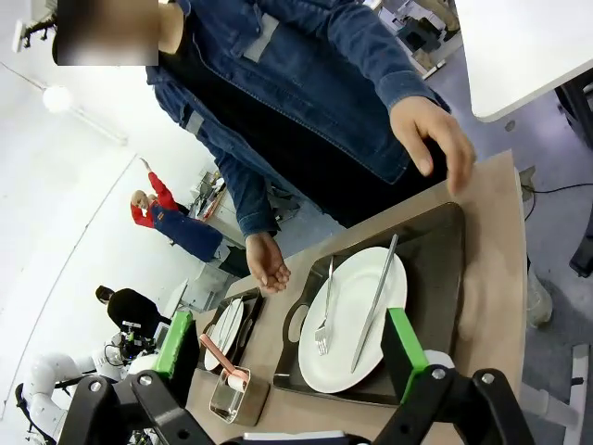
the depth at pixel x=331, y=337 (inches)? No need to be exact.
It's about 23 inches away.
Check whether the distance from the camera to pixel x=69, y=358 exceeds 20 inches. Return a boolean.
true
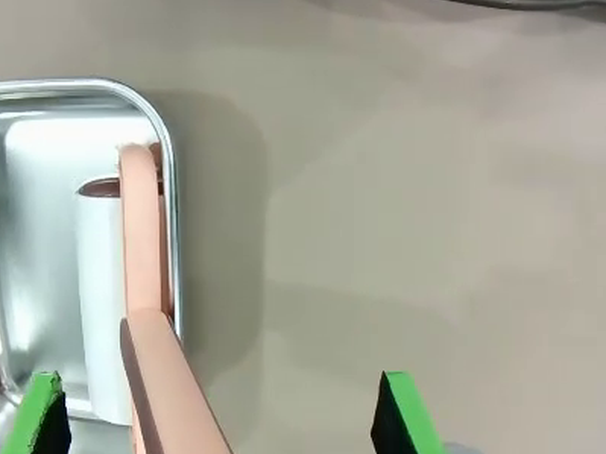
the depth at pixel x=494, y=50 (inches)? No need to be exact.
It's about 9 inches away.
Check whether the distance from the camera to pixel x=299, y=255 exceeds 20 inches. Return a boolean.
false
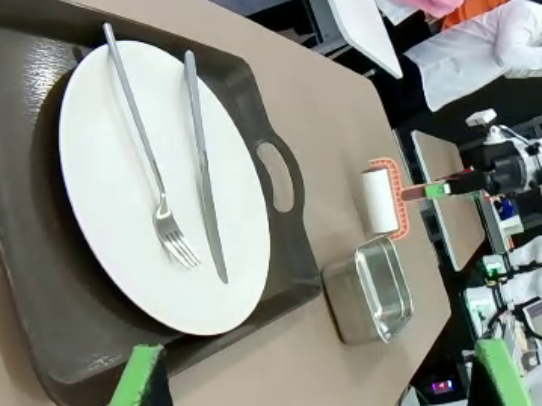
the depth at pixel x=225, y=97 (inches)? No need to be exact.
It's about 24 inches away.
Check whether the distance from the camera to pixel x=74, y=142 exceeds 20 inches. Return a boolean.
false
